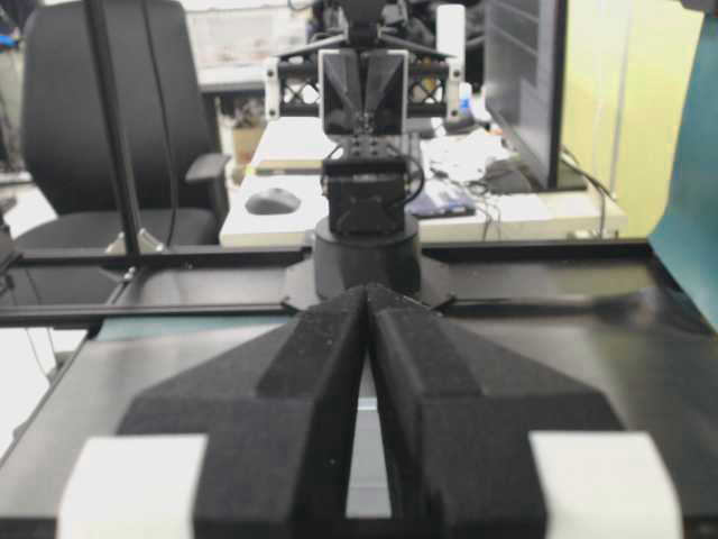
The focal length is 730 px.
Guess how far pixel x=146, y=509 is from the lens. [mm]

77 millimetres

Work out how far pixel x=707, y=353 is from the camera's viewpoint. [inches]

27.4 inches

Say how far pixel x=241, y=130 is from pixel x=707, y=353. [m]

2.335 metres

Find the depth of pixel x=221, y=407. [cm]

8.3 centimetres

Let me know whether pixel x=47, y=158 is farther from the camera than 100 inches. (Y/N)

N

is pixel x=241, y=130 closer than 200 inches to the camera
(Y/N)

Y

